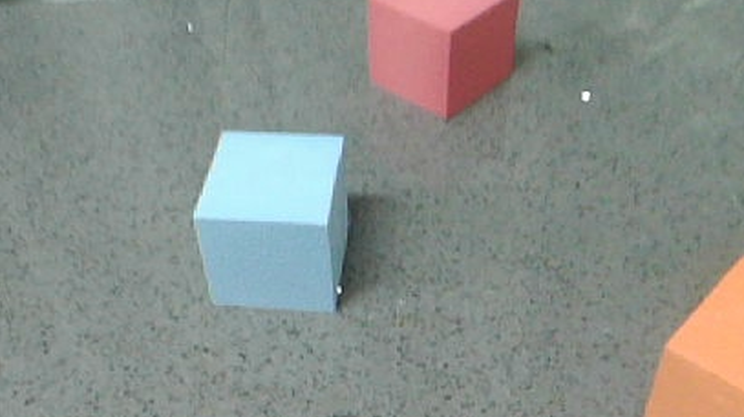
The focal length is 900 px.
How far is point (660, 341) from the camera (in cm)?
39.5
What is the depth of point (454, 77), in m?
0.500
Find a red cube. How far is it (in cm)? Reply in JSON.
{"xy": [441, 22], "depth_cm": 48.3}
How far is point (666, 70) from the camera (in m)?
0.535
